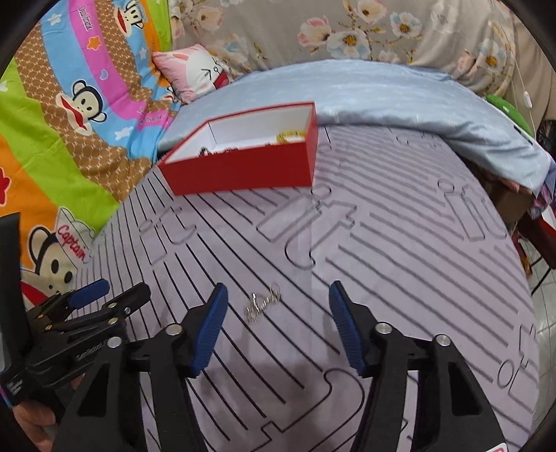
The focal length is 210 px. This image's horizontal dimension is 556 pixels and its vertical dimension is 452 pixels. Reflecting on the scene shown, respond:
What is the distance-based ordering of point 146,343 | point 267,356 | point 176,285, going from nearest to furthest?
point 146,343 < point 267,356 < point 176,285

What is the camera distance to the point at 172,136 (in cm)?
47.8

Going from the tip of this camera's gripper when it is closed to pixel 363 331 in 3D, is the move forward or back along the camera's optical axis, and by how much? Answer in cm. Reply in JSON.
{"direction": "back", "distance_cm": 5.6}

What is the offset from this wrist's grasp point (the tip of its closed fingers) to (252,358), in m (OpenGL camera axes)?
(-0.022, -0.062, -0.020)

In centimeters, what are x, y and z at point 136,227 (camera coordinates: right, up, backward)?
(-23.5, 1.1, -29.8)

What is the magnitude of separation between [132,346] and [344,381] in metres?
0.136

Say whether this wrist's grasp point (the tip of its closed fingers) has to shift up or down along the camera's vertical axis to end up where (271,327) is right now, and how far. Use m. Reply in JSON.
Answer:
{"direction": "down", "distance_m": 0.040}

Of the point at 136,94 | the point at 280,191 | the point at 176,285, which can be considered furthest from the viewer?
the point at 136,94

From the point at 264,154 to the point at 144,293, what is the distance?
198mm

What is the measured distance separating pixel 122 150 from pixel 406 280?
25.80 inches

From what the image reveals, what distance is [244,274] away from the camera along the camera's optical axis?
20.4 cm

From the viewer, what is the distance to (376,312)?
0.498ft

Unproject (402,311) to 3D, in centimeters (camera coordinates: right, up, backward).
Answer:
(9.9, -6.3, -14.6)

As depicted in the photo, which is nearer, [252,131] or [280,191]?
[280,191]

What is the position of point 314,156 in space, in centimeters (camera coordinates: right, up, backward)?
(5.1, 11.2, -29.7)

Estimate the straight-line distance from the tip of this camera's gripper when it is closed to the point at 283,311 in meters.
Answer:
0.051

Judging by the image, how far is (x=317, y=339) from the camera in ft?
0.494

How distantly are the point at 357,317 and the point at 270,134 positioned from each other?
1.301 feet

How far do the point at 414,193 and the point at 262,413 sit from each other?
0.908 feet

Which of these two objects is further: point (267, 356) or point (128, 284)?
point (128, 284)

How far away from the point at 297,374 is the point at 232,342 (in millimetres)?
60

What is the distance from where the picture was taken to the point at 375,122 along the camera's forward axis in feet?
1.164

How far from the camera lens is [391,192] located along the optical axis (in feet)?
0.766

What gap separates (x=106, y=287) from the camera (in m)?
0.178

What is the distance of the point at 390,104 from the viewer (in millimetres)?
374

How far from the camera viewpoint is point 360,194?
0.794 feet

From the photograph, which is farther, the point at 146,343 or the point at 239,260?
the point at 239,260
